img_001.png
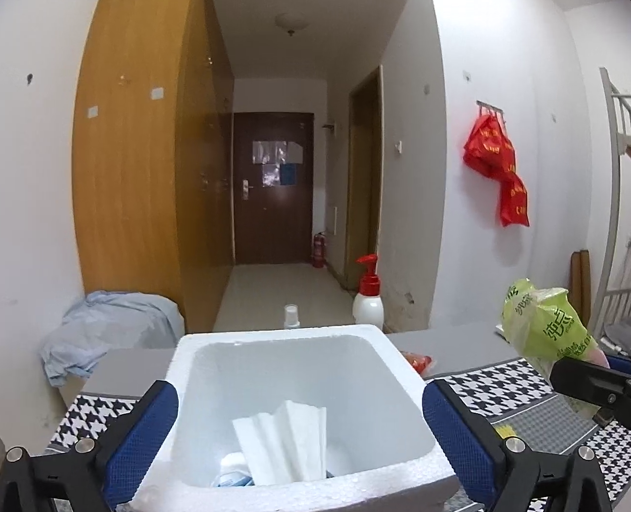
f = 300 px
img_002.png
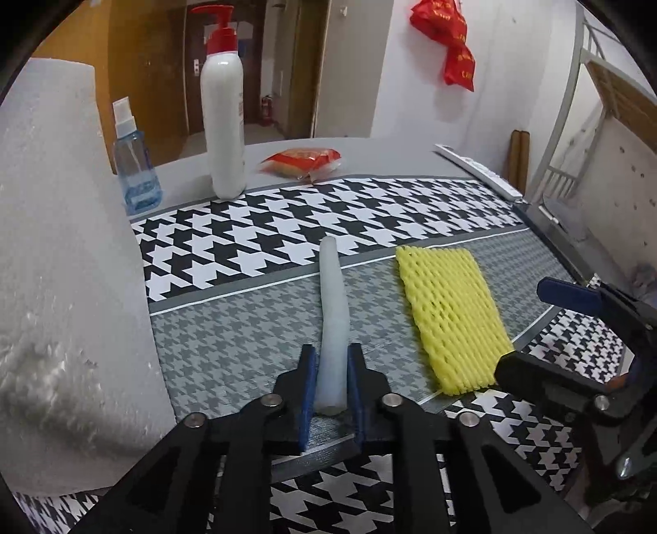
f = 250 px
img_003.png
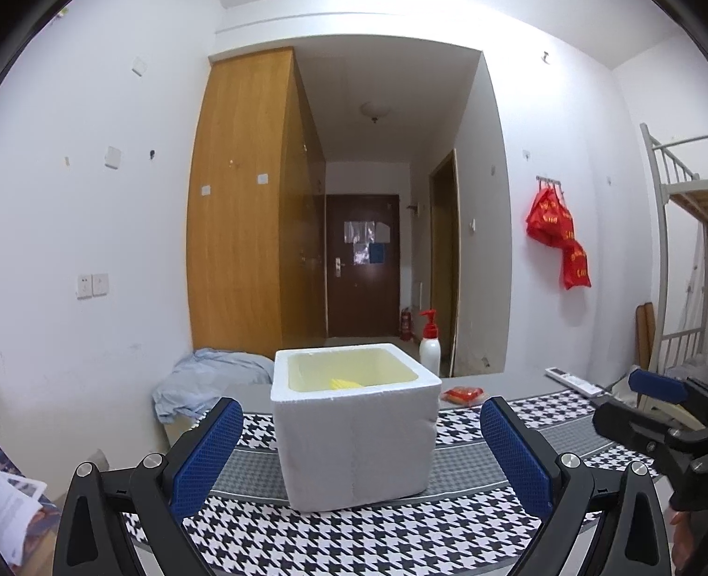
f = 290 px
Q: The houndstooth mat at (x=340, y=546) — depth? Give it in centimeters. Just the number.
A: 21.2
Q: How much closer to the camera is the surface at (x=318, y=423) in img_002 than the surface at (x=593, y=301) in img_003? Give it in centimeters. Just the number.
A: 131.4
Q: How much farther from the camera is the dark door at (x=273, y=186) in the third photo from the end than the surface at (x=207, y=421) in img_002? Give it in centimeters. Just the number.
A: 370.8
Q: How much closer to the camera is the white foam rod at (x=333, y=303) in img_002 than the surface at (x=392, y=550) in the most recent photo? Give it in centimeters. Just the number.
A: 5.4
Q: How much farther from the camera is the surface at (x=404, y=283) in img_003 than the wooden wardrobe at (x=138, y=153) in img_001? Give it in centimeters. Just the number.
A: 294.1
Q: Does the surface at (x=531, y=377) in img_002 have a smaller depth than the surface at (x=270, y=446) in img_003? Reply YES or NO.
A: YES
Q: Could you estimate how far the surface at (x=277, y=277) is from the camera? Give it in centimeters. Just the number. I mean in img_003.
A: 152.7
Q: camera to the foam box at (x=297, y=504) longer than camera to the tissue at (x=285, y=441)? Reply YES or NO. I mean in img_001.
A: NO
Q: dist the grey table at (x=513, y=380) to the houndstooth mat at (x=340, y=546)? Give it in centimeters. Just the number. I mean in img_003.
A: 59.9
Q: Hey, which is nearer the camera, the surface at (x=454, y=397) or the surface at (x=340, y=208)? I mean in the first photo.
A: surface at (x=454, y=397)
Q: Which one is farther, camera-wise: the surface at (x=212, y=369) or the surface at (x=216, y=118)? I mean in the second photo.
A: surface at (x=216, y=118)
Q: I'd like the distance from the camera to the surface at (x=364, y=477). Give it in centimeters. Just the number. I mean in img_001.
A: 10.7
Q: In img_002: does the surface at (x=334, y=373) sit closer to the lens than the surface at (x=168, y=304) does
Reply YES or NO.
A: YES
